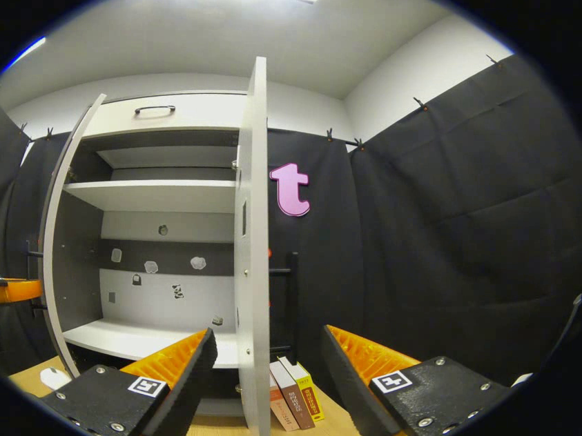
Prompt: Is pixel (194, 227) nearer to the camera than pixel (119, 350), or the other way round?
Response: pixel (119, 350)

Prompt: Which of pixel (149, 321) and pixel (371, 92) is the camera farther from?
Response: pixel (371, 92)

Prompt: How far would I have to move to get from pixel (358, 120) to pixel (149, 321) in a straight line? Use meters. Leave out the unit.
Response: 2.445

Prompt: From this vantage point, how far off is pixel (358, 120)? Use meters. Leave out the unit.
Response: 2.020

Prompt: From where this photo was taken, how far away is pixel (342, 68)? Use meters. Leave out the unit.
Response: 1.842

